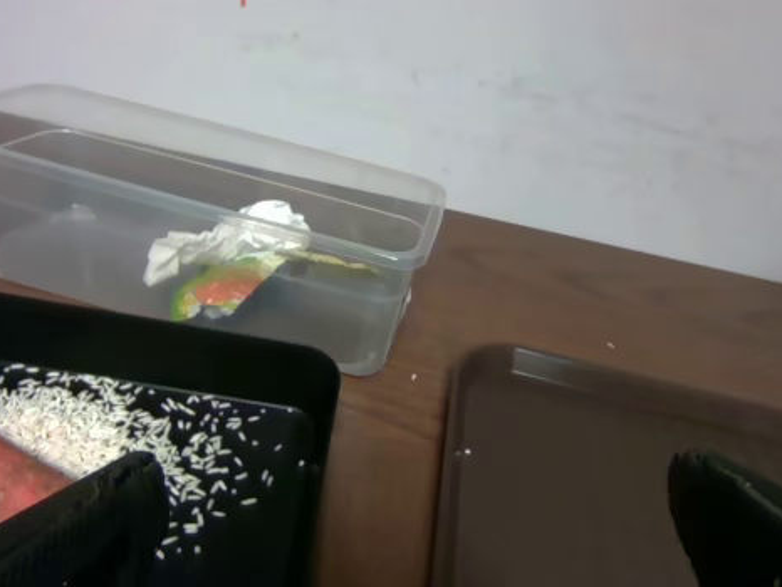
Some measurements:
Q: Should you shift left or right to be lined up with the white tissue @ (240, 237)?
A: left
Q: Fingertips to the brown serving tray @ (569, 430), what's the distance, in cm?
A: approx 28.3 centimeters
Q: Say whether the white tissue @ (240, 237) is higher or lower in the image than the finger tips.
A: In the image, the white tissue @ (240, 237) appears higher than the finger tips.
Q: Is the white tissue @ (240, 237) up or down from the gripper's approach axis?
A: To aim directly at the white tissue @ (240, 237), the end effector must shift, in its own frame, down.
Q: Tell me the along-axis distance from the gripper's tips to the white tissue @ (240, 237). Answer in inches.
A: That'd be 8.7 inches.
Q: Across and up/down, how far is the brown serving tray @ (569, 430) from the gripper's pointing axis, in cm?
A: Move the gripper 10.0 centimeters right and 16.7 centimeters down.
